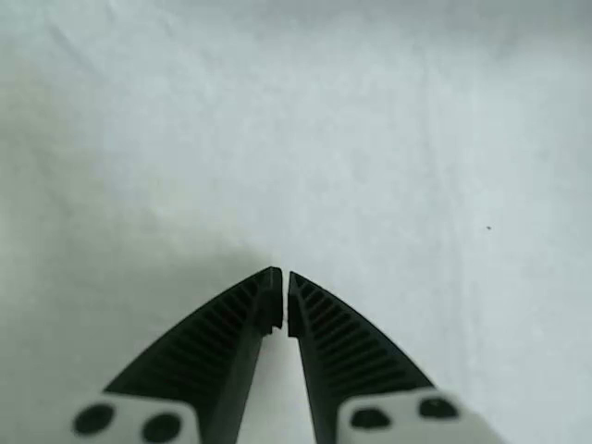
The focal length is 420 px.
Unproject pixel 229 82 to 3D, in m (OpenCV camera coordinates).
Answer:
(-0.026, -0.048, 0.144)

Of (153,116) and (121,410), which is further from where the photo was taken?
(153,116)

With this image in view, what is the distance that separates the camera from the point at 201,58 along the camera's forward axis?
14.5 centimetres

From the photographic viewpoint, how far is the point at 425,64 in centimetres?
14.8

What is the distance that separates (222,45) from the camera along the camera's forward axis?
14.6 centimetres

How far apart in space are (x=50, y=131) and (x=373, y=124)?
10.9cm

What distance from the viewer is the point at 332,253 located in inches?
5.50

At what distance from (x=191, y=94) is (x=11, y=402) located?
0.12m

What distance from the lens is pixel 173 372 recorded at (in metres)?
0.09

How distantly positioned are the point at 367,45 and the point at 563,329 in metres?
0.12

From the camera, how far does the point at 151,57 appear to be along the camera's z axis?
5.67 inches

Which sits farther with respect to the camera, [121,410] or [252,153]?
[252,153]

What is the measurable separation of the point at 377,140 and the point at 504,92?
0.159 ft

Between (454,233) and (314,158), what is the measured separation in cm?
5.4

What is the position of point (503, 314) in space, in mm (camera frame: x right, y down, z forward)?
(66, 31, 140)

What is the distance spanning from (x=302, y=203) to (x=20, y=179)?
3.68 inches

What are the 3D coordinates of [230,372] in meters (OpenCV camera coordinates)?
(-0.016, 0.032, 0.089)

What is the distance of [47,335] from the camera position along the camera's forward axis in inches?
5.25

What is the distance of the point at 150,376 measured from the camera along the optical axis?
0.09 metres

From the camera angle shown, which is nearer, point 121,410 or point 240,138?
point 121,410

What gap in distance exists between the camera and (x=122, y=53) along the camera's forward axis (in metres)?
0.14
